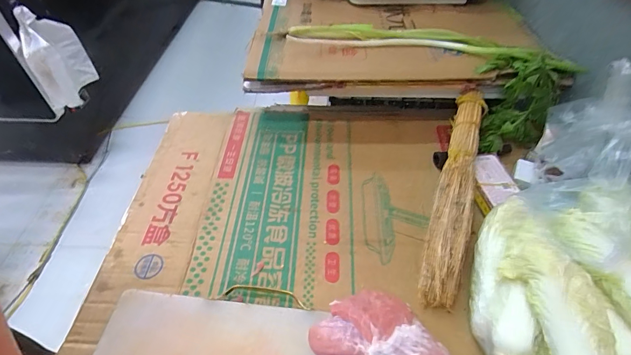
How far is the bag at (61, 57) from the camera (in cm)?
137.6
